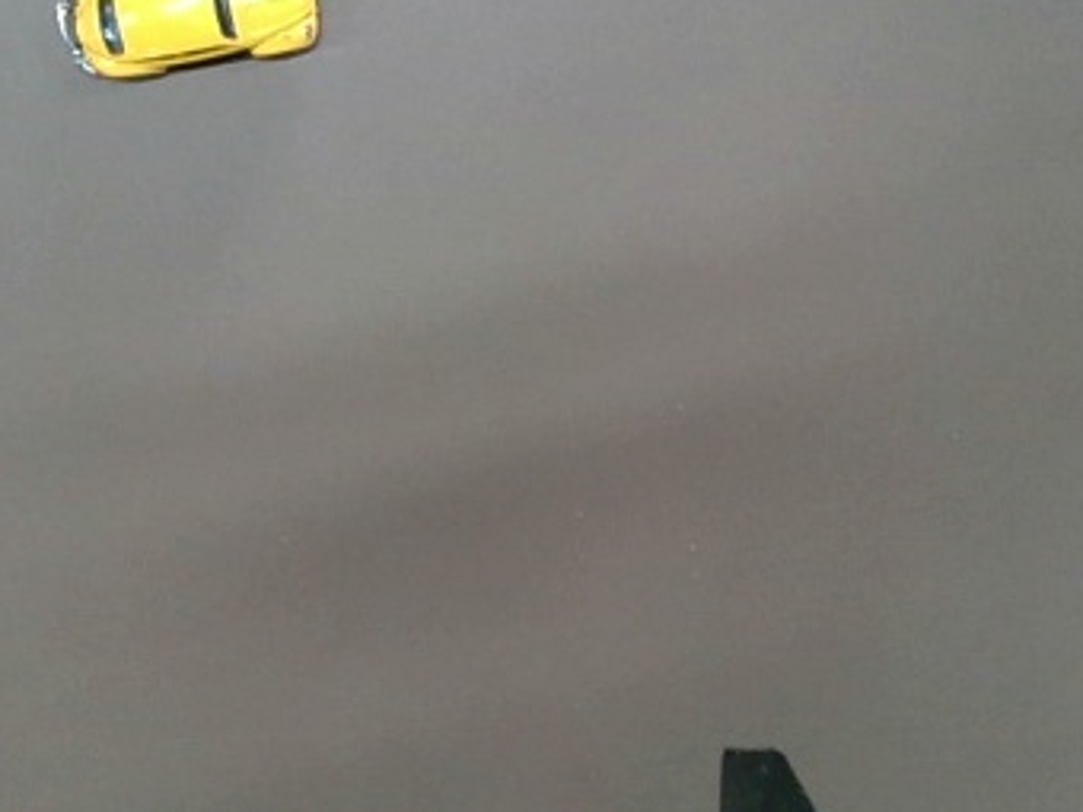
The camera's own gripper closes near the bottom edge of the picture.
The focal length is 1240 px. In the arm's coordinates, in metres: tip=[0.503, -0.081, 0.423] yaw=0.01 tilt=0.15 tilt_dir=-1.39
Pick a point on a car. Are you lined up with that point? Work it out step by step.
Car: at (195, 7)
Going straight down, the gripper lands at: (393, 224)
Error right in the image ≈ -0.083 m
Error up in the image ≈ 0.102 m
Image right, in the arm's axes = (cos(yaw), sin(yaw)) = (cos(0.01), sin(0.01)) = (1.000, 0.010)
Image up, in the arm's axes = (-sin(yaw), cos(yaw)) = (-0.010, 1.000)
Move = error right × image right + error up × image up = -0.083 × (1.000, 0.010) + 0.102 × (-0.010, 1.000) = (-0.084, 0.101) m
New position = tip + move = (0.503, -0.081) + (-0.084, 0.101) = (0.419, 0.020) m
Length of the move = √((-0.084)² + 0.101²) = 0.131 m
Lined up (within 0.02 m)? 0.131 ≥ 0.02, so no
